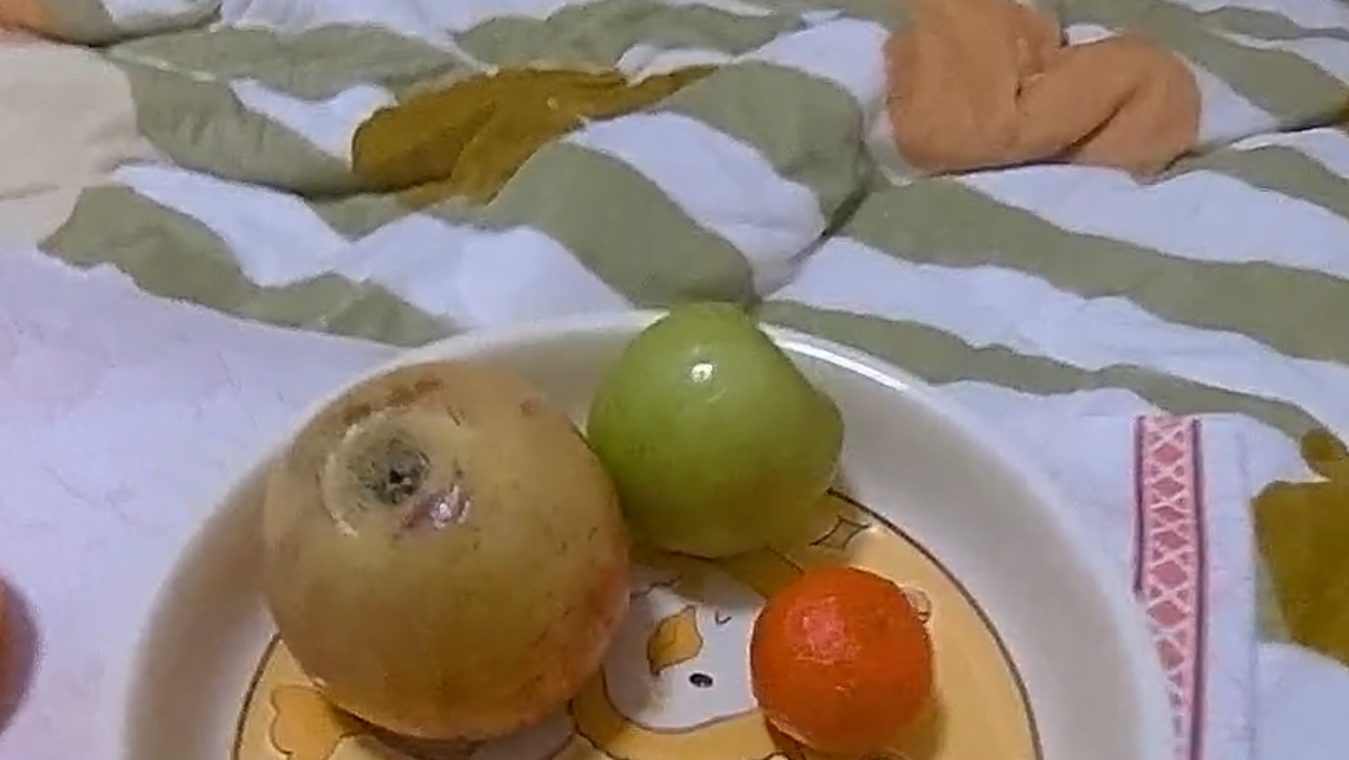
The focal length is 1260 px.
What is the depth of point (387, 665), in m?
0.21
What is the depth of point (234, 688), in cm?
23.5
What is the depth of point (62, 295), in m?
0.34
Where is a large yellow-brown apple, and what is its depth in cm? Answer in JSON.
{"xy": [446, 542], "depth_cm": 20.5}
